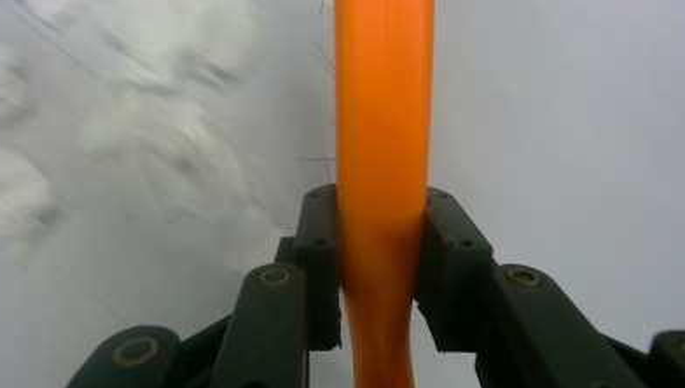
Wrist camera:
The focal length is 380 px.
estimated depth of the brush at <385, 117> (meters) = 0.082
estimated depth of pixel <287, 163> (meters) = 0.199
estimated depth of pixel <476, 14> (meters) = 0.203
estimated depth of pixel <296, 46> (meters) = 0.201
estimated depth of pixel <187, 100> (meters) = 0.198
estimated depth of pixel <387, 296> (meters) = 0.091
